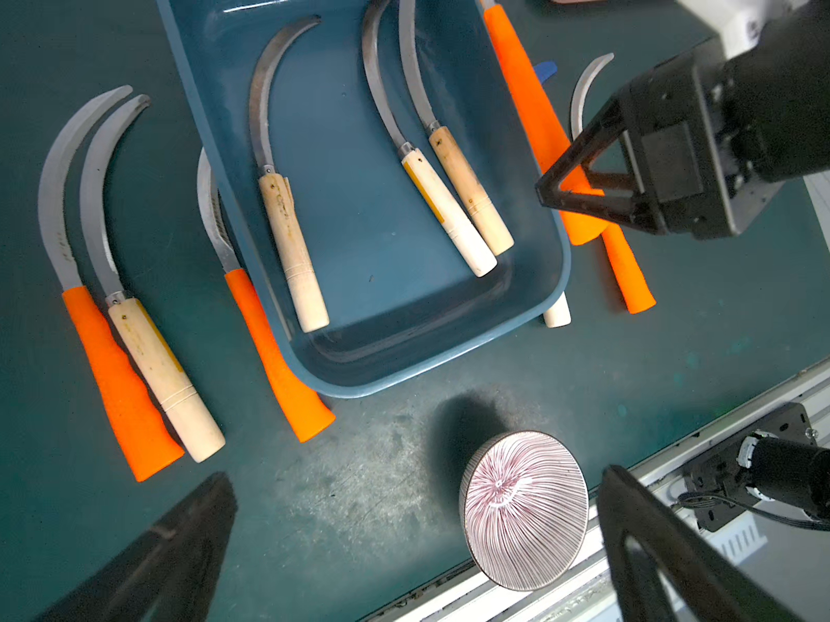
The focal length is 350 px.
Must the jaws be moved left so they line up with the wooden handle near [275, 186]?
=> Yes.
Must the jaws be moved left so they line up with the orange-handled sickle near [309, 415]?
=> Yes.
Camera distance of the orange-handled sickle near [309, 415]?
=> 28 cm.
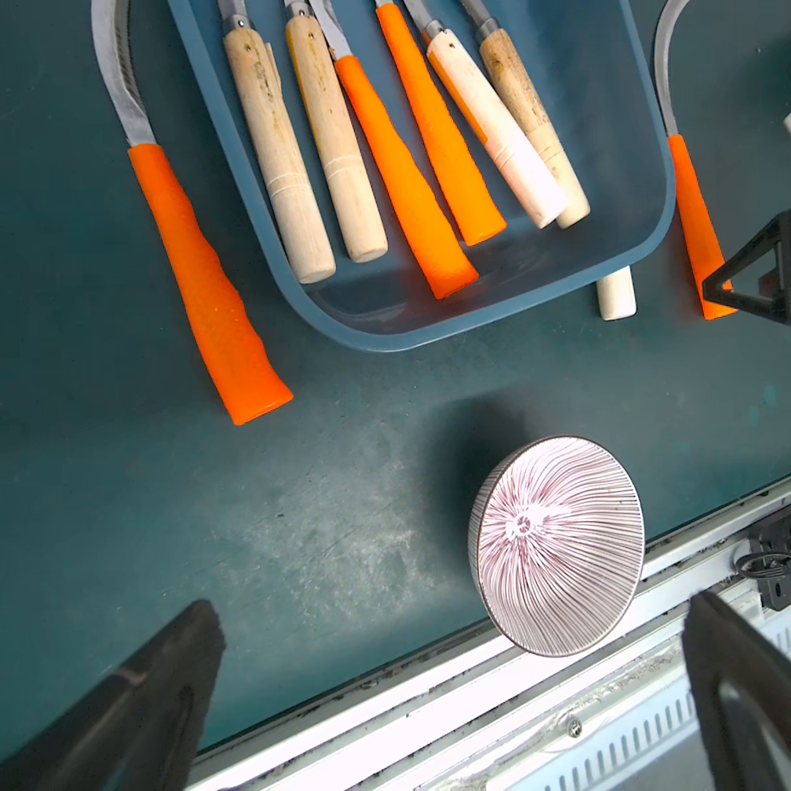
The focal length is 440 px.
Must the jaws be moved left so they line up with the blue tub near [373, 308]?
=> Yes.
Must the jaws be moved left so they line up with the orange handle near [250, 385]?
=> Yes.
Camera distance of the blue tub near [373, 308]?
=> 27 cm.
